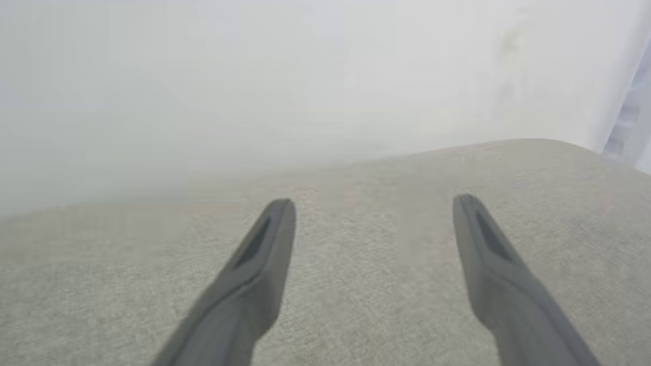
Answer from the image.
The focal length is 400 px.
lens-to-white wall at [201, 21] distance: 18.2 inches.
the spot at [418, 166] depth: 16.3 inches.
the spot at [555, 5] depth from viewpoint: 26.8 inches.
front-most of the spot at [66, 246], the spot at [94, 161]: The spot at [66, 246].
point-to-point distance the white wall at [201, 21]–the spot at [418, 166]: 11.3 inches.
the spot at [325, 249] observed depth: 10.8 inches.
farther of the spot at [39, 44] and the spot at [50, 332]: The spot at [39, 44].
